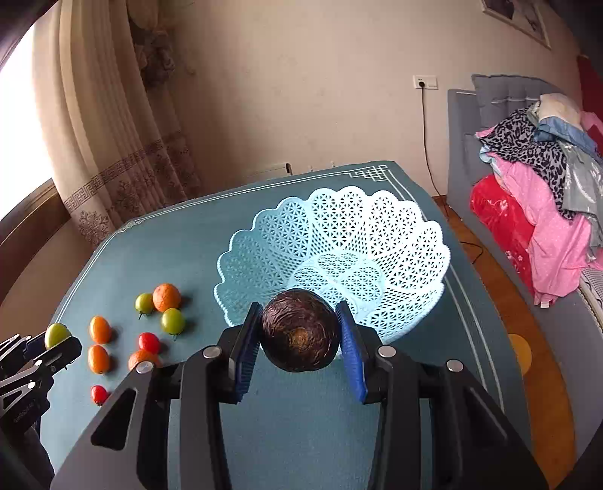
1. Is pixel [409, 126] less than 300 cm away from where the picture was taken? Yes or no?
yes
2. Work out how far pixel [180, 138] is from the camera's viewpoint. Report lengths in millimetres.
1175 mm, roughly.
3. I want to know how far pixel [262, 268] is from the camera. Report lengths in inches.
Around 10.3 in.
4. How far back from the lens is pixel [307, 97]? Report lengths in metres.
It's about 1.136 m away.
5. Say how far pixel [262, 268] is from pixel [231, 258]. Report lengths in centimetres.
Close to 3.9 cm.
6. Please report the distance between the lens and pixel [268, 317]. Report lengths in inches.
Somewhere near 4.0 in.
